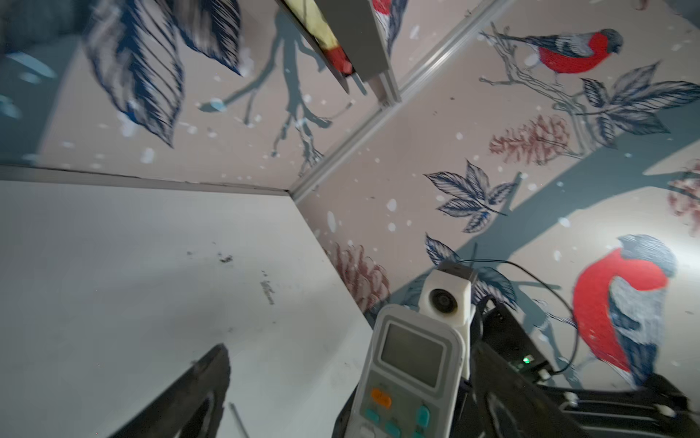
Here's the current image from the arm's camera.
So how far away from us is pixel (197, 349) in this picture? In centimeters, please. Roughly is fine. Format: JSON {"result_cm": 31}
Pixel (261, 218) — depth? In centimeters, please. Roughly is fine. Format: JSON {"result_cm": 58}
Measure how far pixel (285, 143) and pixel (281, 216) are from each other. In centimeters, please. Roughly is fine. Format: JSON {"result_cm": 18}
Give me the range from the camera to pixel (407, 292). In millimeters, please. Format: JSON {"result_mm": 725}
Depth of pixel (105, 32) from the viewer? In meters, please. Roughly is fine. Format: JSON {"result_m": 0.26}
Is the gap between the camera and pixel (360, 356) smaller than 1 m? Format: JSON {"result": true}
